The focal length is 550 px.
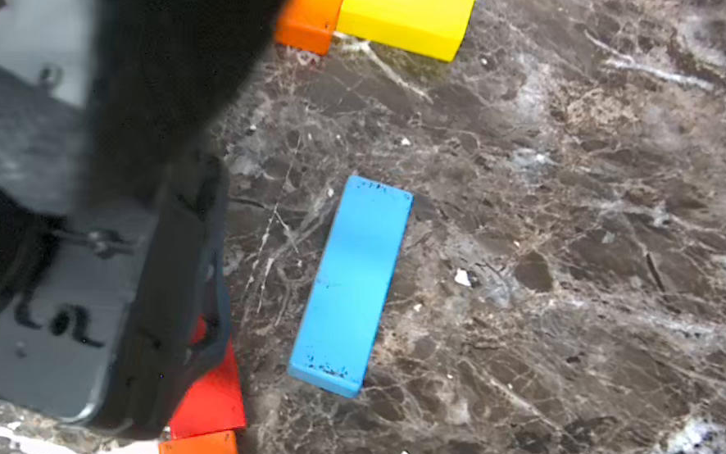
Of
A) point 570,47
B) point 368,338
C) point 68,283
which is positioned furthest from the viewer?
point 570,47

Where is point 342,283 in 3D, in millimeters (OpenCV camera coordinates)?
(-10, 22, 233)

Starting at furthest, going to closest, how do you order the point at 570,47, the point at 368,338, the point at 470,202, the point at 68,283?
the point at 570,47 → the point at 470,202 → the point at 368,338 → the point at 68,283

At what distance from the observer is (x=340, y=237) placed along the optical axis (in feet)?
0.795

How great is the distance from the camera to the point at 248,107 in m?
0.279

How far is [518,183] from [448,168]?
31 millimetres

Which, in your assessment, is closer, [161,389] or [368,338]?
[161,389]

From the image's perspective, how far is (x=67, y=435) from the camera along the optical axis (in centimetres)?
19.2

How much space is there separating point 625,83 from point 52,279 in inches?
11.80

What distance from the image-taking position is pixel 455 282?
0.261 metres

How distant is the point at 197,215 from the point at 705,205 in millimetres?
258

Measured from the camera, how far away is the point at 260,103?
282 millimetres

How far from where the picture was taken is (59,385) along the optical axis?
8.8 cm

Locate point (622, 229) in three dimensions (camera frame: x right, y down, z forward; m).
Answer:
(0.106, 0.003, 0.289)

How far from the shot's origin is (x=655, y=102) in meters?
0.326

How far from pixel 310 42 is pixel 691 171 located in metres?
0.181

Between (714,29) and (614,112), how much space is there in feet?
0.246

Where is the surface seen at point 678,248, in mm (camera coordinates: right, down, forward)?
(127, 12, 290)

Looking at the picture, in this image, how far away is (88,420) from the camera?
0.087 meters

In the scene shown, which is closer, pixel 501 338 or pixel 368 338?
pixel 368 338

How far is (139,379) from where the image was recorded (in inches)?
3.92

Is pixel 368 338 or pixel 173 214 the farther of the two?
pixel 368 338

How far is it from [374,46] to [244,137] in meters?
0.085
